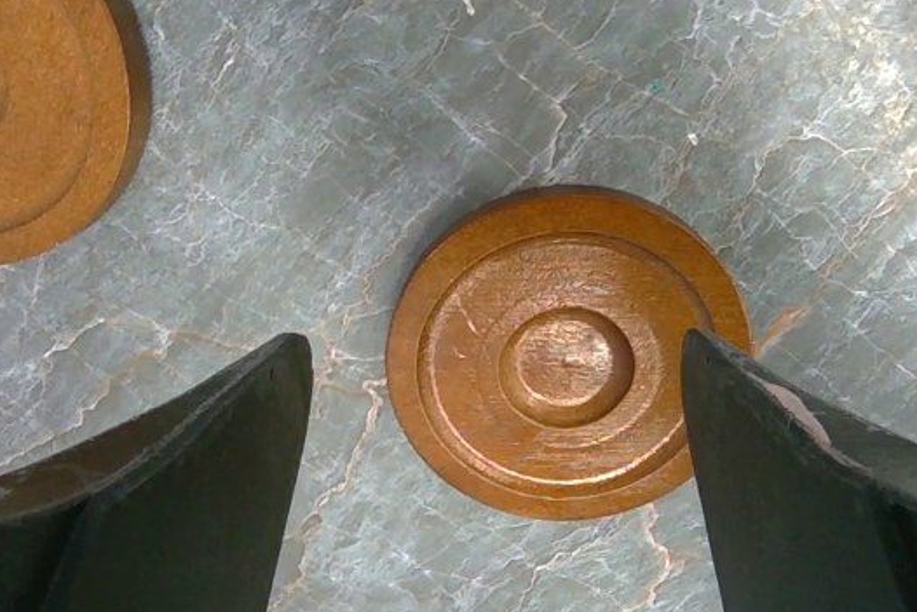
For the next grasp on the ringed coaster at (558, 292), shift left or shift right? I'd say right.
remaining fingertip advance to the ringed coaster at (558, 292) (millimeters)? The ringed coaster at (558, 292) is 49 millimeters ahead.
